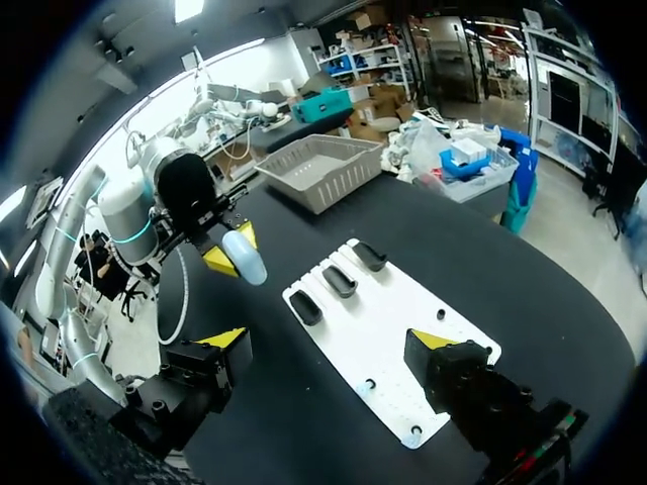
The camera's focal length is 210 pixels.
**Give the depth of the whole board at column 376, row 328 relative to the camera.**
~25.7 cm

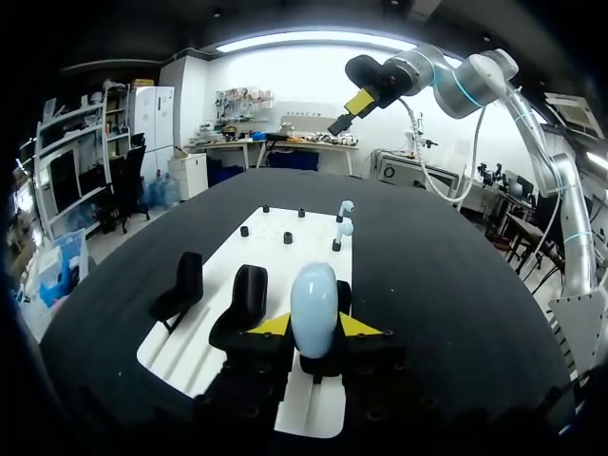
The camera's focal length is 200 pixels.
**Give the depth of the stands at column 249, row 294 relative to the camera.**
~13.2 cm

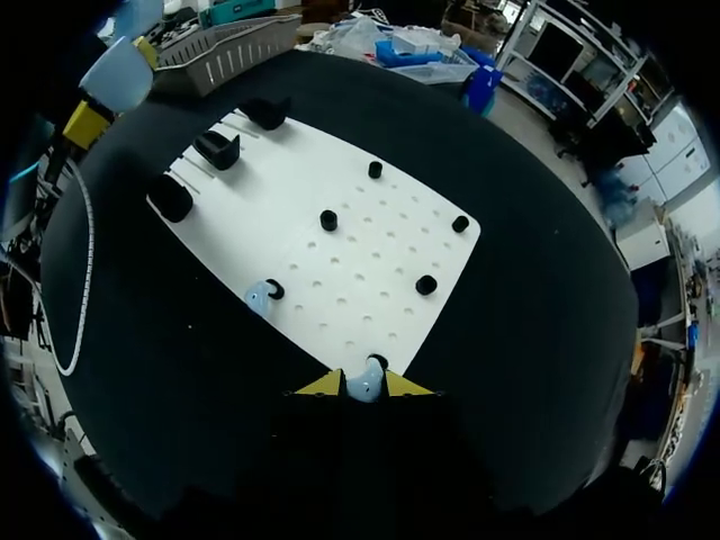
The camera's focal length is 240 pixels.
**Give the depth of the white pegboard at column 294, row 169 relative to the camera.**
~17.8 cm

